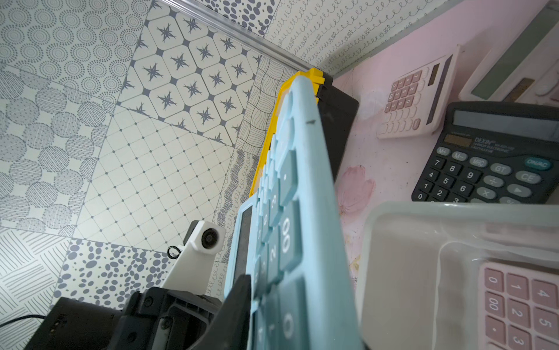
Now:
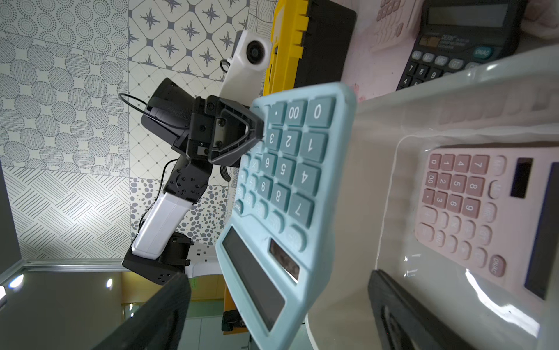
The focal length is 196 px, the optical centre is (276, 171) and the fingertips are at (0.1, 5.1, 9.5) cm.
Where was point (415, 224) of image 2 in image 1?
out of view
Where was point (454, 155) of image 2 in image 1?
[525, 277]
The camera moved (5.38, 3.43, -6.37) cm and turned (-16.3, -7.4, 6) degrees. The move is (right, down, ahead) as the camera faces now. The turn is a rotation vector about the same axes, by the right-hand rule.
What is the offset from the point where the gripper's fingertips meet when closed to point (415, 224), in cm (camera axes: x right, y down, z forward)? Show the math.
In image 1: out of view, so can't triangulate
Estimated depth ≈ 27.4 cm
Right of the camera ≈ 19.4 cm
Down from the camera ≈ 6.9 cm
From the fingertips = (right, down, depth) − fingertips = (19.4, 6.9, 27.4) − (0.1, 5.1, 9.5) = (19.3, 1.8, 17.9) cm
Between the fingers? no
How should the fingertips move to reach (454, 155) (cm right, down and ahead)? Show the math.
In image 1: (525, 277)
Lens distortion: small
Without the rotation = (525, 277) rotated by (16.3, 7.4, -6) degrees = (581, 197)
Disparity in x = 581 − 454 = 127 px
Pixels from centre = 581 − 276 = 305 px
Depth = (focal length × move right − pixels from centre × move ahead) / disparity = (196 × 5.38 − 305 × (-6.37)) / 127 = (1054.48 − (-1942.85)) / 127 = 2997.33 / 127 = 23.6 cm
Right of the camera = (x − centre x) × depth / focal length = (454 − 276) × 23.6 / 196 = 21.4 cm
Down from the camera = (y − centre y) × depth / focal length = (155 − 171) × 23.6 / 196 = -1.9 cm
From the fingertips = (right, down, depth) − fingertips = (21.4, -1.9, 23.6) − (0.1, 5.1, 9.5) = (21.3, -7.0, 14.1) cm
Between the fingers? no
